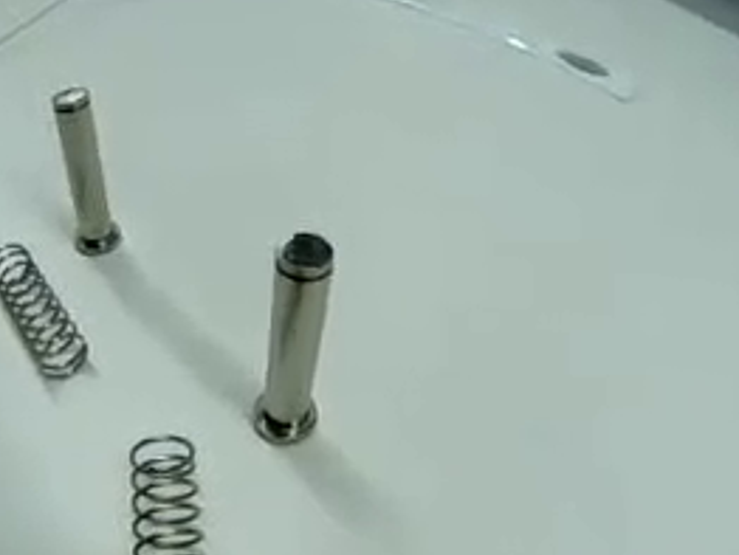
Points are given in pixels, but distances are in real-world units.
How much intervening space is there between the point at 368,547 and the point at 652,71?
46.6cm

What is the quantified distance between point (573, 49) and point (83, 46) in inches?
14.52

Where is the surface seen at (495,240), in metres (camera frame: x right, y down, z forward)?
(0.049, -0.014, 0.227)

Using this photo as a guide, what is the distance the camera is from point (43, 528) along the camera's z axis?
0.115m

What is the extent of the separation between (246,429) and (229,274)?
0.198 ft

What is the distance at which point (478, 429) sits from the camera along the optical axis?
16.1 cm

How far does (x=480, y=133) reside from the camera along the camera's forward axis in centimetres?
29.3

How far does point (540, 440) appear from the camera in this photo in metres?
0.162

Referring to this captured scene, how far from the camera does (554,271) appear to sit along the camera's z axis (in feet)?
0.719

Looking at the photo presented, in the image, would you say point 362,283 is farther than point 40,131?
No

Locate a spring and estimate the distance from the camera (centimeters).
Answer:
(165, 522), 12.3 centimeters

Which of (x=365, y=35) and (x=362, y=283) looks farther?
(x=365, y=35)

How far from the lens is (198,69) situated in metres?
0.312

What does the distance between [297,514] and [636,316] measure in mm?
147

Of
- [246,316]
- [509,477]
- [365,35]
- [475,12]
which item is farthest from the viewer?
[475,12]

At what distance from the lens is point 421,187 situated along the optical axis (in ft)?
0.807

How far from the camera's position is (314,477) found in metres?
0.142

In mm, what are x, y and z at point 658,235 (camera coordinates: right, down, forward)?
(138, -20, 255)
